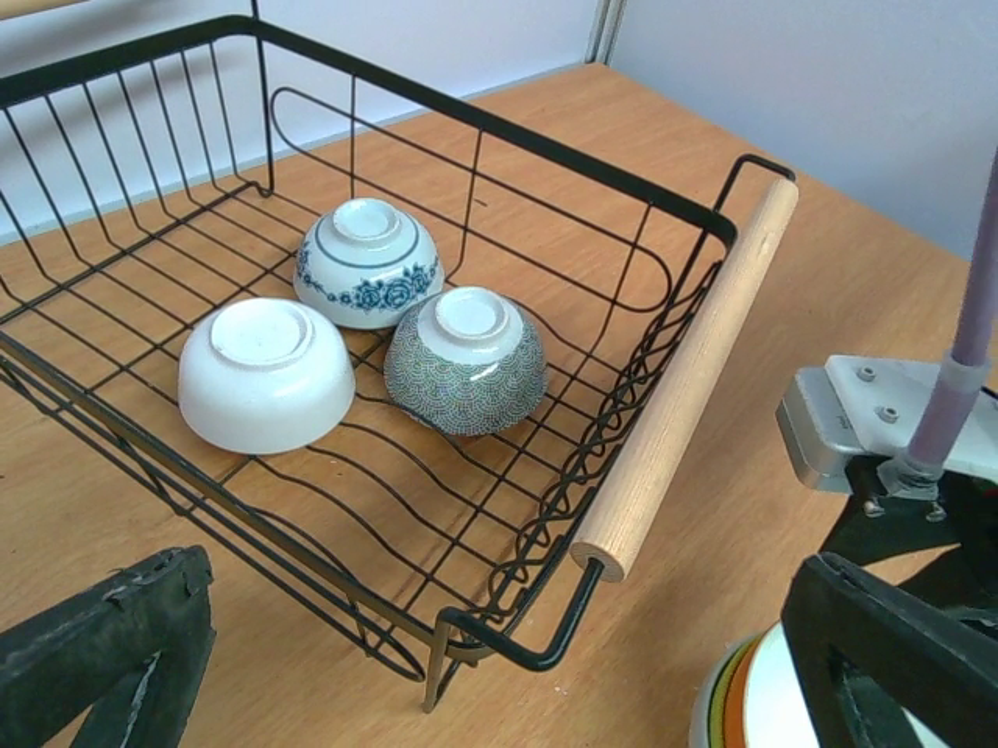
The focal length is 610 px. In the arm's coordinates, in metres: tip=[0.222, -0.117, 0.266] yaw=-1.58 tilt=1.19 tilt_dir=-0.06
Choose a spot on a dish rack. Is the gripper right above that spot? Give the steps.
Dish rack: pixel (495, 131)
Going straight down, the gripper lands: below the picture
Error right in the picture ≈ 0.007 m
Error up in the picture ≈ 0.371 m
Picture right, in the arm's axes = (cos(yaw), sin(yaw)) = (cos(-1.58), sin(-1.58)) = (-0.009, -1.000)
Picture up, in the arm's axes = (-sin(yaw), cos(yaw)) = (1.000, -0.009)
Move = error right * picture right + error up * picture up = 0.007 * (-0.009, -1.000) + 0.371 * (1.000, -0.009) = (0.371, -0.010) m
New position = tip + move = (0.222, -0.117) + (0.371, -0.010) = (0.593, -0.127) m
Distance to move = sqrt(0.371^2 + (-0.010)^2) = 0.371 m
Lined up (within 0.02 m)? 0.371 >= 0.02, so no
